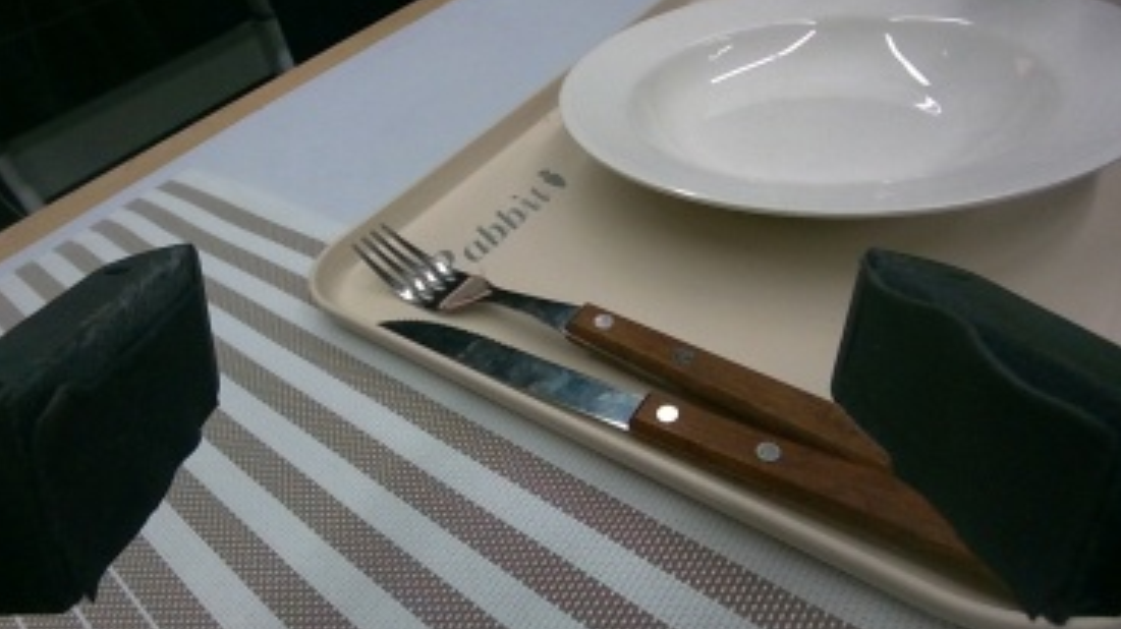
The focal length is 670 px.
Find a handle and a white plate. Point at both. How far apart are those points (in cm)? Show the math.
Handle: at (847, 490), depth ≈ 15.4 cm
White plate: at (878, 93), depth ≈ 31.2 cm
Offset in the image plane ≈ 17.6 cm
Depth offset = 31.2 - 15.4 = 15.8 cm
Total distance = √(offset in the image plane² + depth offset²) = √(17.6² + 15.8²) = 23.7 cm
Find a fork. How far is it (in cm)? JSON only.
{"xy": [429, 282], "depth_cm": 26.9}
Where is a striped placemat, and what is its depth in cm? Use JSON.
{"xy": [383, 526], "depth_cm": 18.9}
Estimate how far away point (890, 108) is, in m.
0.302
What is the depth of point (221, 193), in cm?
38.3
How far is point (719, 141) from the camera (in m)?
0.310
